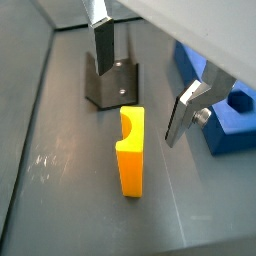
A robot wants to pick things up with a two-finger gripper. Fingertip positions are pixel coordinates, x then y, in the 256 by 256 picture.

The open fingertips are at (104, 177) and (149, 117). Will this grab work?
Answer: Yes

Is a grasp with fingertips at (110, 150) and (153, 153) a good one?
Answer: Yes

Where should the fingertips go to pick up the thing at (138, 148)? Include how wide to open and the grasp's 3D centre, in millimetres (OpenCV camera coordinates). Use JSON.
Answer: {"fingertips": [[101, 161], [159, 136]], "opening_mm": 78, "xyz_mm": [8, 19, 198]}

